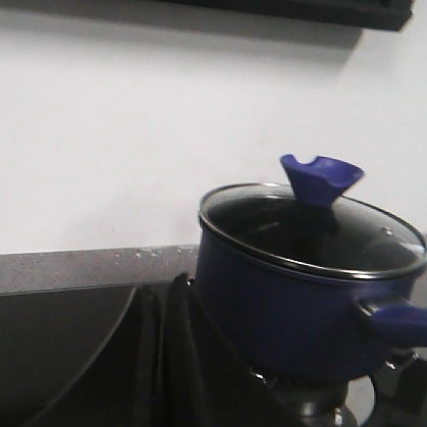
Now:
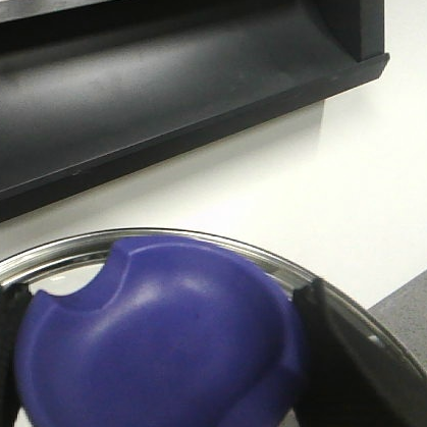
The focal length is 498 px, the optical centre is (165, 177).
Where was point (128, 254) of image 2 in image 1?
moved
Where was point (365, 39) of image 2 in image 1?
out of view
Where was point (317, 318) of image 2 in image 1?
on the gripper
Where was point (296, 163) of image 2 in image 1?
[314, 86]
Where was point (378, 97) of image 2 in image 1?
[404, 65]
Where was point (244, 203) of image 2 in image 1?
[260, 97]
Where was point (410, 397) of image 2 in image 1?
on the gripper
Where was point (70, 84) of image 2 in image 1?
out of view
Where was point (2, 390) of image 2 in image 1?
on the gripper
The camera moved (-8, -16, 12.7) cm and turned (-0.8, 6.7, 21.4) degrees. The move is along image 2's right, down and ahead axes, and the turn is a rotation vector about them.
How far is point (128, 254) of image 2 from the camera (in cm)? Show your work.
Same point in image 1: it moved, so can't triangulate
Estimated depth ≈ 10.5 cm
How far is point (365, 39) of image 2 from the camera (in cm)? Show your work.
Same point in image 1: out of view, so can't triangulate
Estimated depth ≈ 44.7 cm
